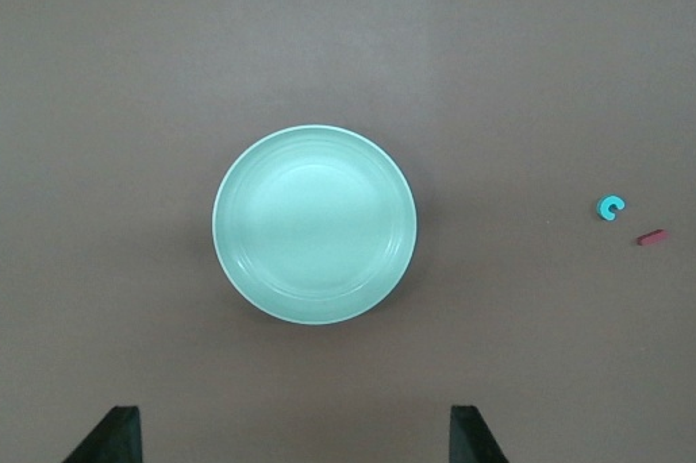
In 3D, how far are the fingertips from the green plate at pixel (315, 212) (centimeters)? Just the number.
37.3

